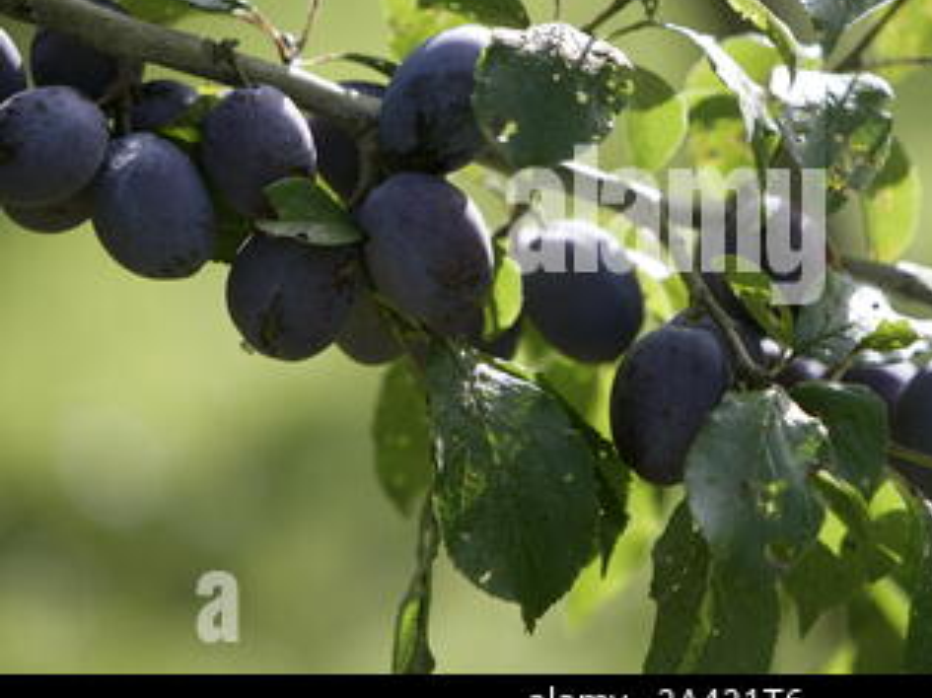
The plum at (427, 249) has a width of 0.027 metres.
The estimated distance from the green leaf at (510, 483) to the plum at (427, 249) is 0.054 metres.
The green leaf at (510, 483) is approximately 0.035 metres in width.
